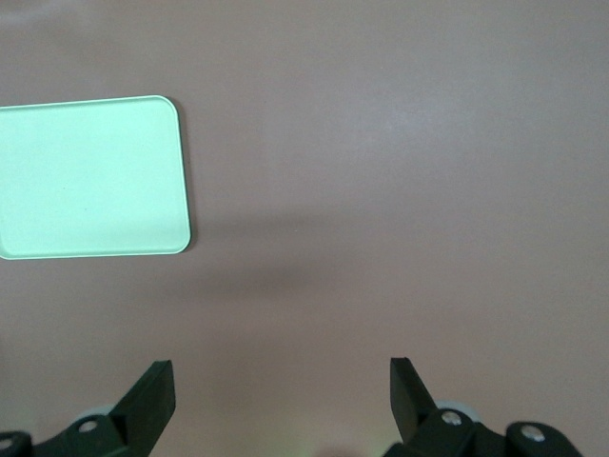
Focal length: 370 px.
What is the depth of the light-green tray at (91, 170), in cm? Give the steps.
Actual size ≈ 26.7 cm
Edges: (90, 101), (95, 255)
Size in pixels = √((95 − 90)² + (255 − 101)²) = 154 px
Distance from the camera = focal length × actual size ÷ size in pixels = 370 × 26.7 ÷ 154 = 64.1 cm
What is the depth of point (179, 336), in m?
0.68
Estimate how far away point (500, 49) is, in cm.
55.1
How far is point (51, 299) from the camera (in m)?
0.69
